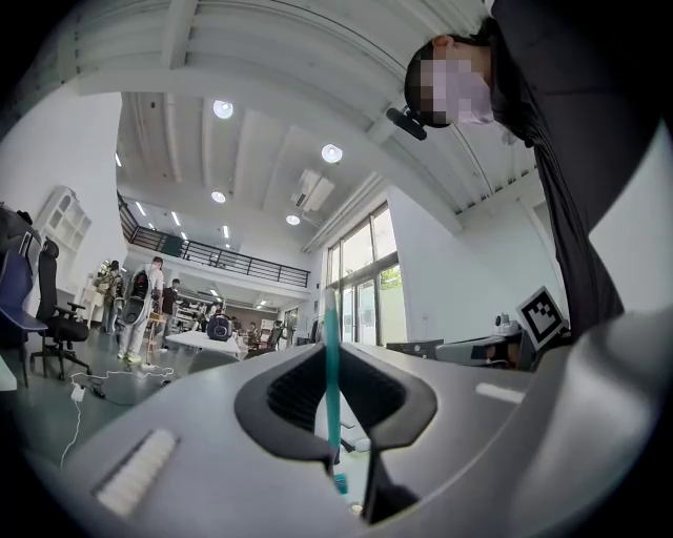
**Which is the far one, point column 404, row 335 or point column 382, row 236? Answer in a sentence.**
In this photo, of point column 404, row 335 and point column 382, row 236, the more distant one is point column 382, row 236.

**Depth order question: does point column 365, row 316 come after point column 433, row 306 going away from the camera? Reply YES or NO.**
YES

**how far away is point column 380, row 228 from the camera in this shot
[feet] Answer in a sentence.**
The range from the camera to point column 380, row 228 is 14.5 feet.

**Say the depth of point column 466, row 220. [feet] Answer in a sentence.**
The range from the camera to point column 466, row 220 is 6.7 feet.

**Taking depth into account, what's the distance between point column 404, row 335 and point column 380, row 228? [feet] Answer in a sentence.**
The distance from point column 404, row 335 to point column 380, row 228 is 9.6 feet.

